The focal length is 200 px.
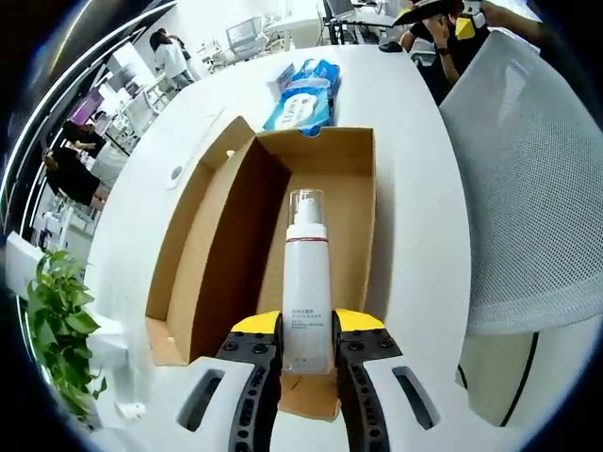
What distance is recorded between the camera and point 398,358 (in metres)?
0.060

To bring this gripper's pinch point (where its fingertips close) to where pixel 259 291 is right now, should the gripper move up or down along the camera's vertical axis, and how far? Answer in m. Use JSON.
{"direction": "down", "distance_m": 0.040}

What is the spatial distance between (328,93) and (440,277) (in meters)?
0.374

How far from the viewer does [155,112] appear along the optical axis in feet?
5.468

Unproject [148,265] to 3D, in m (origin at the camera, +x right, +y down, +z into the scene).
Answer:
(-0.345, 0.090, 0.319)

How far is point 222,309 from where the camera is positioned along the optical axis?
196mm

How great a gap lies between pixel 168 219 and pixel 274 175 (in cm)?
26.8

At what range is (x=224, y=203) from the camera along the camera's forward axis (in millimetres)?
203

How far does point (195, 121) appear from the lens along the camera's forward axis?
51.1 centimetres

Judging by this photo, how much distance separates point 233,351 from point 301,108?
0.368m

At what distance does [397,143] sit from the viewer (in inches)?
11.73

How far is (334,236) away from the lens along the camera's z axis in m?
0.255

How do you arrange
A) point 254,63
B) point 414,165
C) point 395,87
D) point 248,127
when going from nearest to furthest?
point 248,127 < point 414,165 < point 395,87 < point 254,63

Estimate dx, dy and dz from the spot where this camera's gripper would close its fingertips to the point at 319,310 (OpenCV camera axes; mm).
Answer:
(9, -4, -25)

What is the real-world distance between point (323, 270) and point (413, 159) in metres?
0.268

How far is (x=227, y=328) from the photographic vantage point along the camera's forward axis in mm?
200

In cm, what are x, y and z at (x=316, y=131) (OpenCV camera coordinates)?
(1.2, -14.6, 29.1)

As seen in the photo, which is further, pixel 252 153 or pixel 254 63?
pixel 254 63

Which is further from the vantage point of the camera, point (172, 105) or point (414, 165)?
point (172, 105)

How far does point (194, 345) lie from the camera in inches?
5.89

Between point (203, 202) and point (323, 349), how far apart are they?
287mm

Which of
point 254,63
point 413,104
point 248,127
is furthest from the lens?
point 254,63

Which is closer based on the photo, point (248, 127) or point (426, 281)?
point (426, 281)

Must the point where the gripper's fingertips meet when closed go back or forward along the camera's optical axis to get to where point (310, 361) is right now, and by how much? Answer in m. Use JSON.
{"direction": "back", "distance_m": 0.036}

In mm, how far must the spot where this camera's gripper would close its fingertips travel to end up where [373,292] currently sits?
130

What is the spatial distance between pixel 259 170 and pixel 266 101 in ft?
1.036

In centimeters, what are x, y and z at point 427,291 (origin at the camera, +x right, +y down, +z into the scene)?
(14.7, 8.4, 20.3)
